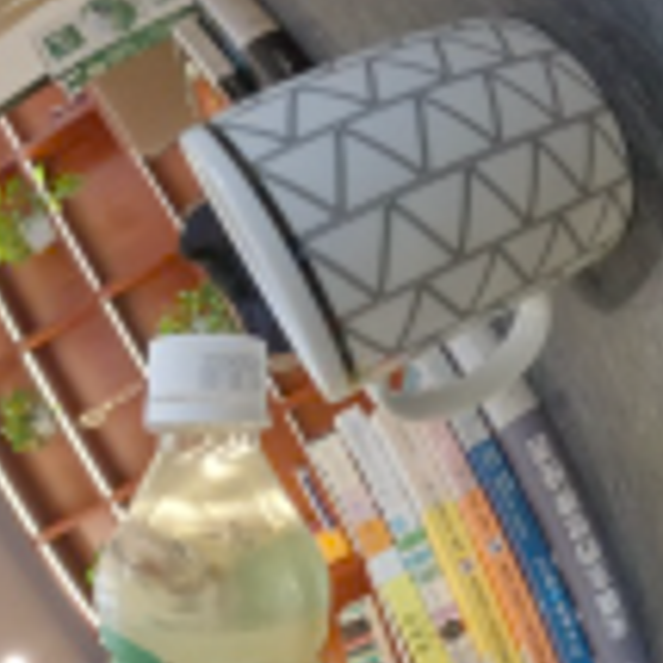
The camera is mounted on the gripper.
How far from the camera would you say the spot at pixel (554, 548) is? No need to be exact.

Somewhere near 0.23 m.

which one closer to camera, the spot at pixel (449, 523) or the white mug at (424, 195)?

The white mug at (424, 195) is closer to the camera.

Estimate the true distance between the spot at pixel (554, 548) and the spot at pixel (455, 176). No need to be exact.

I get 0.19 m.

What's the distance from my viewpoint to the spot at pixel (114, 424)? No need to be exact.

2.31 m.

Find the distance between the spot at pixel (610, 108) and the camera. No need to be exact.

Roughly 0.11 m.

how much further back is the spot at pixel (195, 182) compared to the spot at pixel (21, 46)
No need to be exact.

Close to 1.36 m.

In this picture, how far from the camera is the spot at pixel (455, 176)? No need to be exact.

Roughly 0.11 m from the viewpoint.

